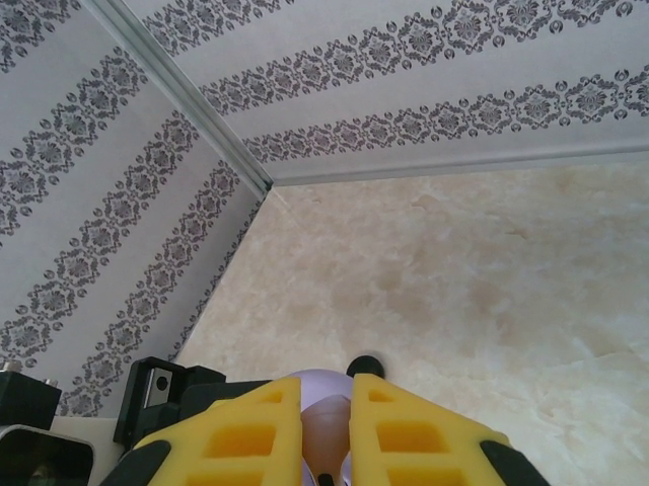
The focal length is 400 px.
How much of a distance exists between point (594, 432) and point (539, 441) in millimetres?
47

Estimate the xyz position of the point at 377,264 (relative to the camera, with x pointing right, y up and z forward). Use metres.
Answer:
(0.079, -0.026, 0.597)

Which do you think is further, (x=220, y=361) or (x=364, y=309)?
(x=220, y=361)

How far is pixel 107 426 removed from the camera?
16.0 cm

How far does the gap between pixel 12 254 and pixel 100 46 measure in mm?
356

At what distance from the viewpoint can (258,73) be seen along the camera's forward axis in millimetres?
662

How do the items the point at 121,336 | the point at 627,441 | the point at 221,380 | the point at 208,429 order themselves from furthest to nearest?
the point at 121,336 > the point at 627,441 > the point at 221,380 > the point at 208,429

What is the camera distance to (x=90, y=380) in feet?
2.135

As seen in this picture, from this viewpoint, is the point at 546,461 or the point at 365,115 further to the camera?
the point at 365,115

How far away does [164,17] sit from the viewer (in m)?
0.636

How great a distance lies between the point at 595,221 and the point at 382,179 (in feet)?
1.100

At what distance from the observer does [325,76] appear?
0.615m

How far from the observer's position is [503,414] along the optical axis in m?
0.401

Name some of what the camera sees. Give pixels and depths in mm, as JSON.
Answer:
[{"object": "desk", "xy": [487, 274], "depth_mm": 499}]

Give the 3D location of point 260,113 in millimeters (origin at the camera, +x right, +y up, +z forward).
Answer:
(-121, 250, 745)

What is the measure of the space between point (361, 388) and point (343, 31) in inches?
22.05

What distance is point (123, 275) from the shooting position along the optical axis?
68.7cm

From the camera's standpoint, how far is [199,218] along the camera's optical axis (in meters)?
0.806
